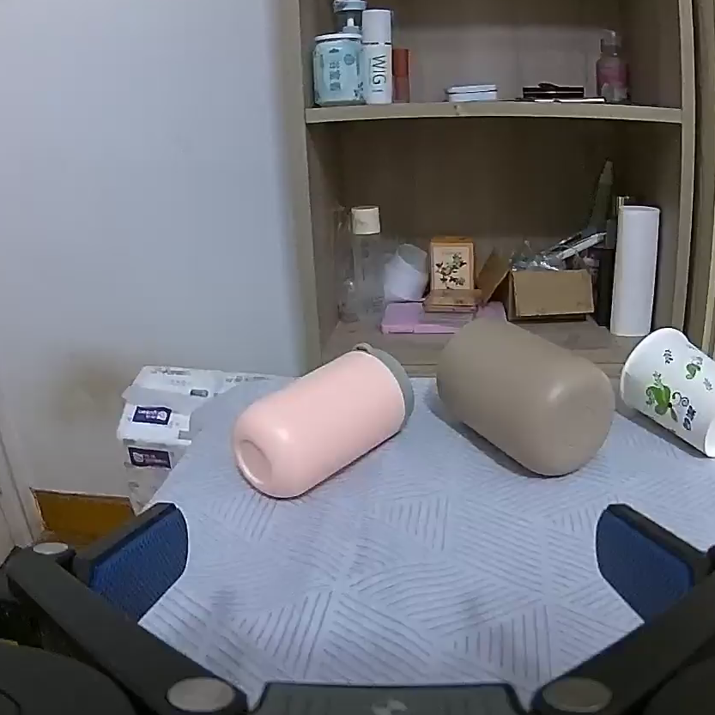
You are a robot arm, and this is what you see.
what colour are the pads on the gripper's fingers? dark blue
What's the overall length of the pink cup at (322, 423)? About 124 millimeters.
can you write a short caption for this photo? A robot gripper faces a cloth-covered table with containers lying on their sides, in front of a wooden shelf unit.
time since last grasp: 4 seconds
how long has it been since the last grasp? It has been 4 seconds since the last grasp.
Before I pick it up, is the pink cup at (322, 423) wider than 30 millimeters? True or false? True.
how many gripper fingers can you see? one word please two
